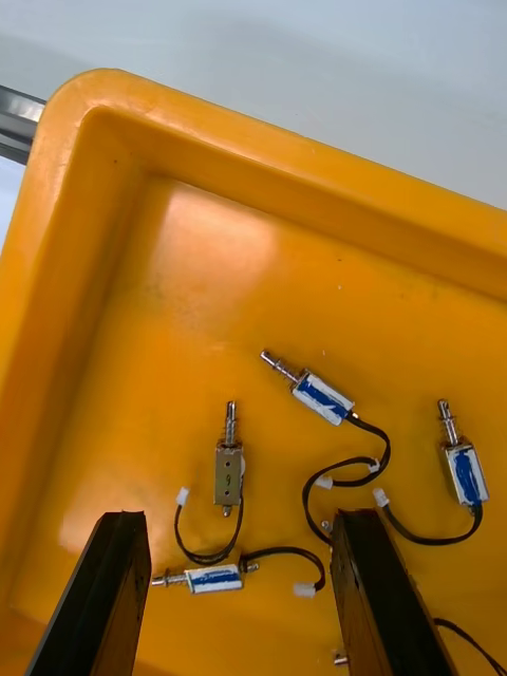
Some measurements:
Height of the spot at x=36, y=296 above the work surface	0.060 meters.
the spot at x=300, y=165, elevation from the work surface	0.066 meters.
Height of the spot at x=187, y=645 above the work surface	0.000 meters.
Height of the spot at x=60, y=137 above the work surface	0.066 meters.
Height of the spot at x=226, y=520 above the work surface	0.000 meters.
